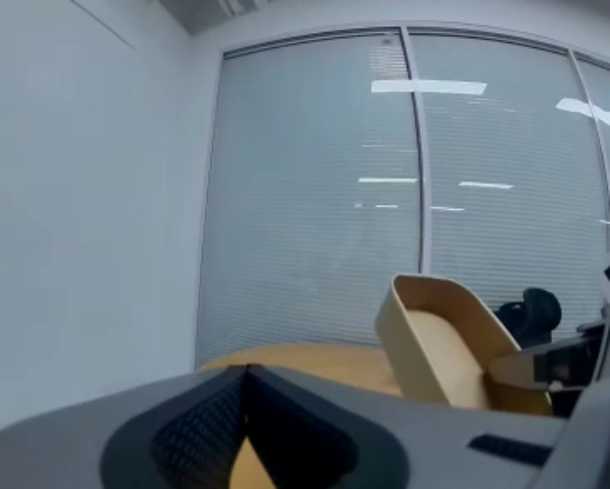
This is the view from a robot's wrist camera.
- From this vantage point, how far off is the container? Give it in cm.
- around 24.2 cm
